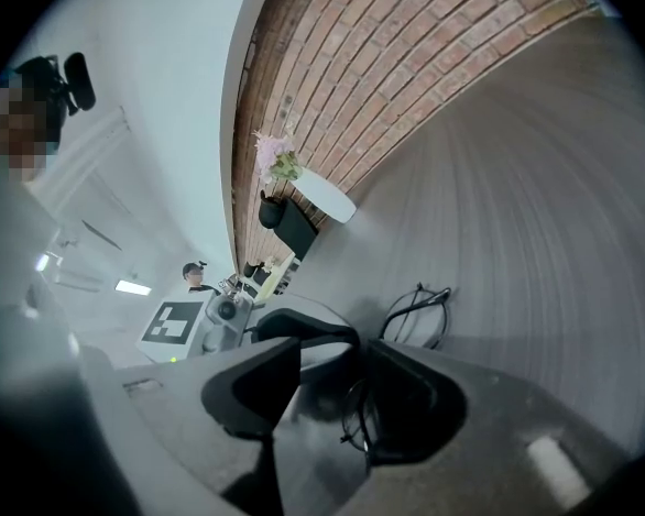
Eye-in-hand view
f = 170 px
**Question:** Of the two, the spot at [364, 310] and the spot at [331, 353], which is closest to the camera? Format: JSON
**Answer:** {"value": "spot at [331, 353]"}

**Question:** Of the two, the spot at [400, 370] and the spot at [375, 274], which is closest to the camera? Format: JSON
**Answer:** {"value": "spot at [400, 370]"}

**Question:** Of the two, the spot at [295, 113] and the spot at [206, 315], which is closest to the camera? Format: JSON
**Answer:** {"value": "spot at [206, 315]"}

